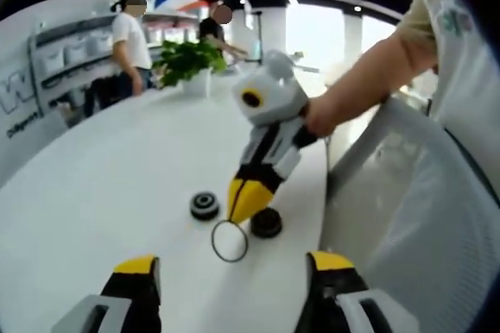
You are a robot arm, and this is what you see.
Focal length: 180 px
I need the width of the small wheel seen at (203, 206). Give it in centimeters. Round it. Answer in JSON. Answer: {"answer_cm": 4}
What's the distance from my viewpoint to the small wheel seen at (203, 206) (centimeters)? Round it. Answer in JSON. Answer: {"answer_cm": 25}
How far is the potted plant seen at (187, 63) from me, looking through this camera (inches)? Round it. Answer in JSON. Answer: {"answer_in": 28}
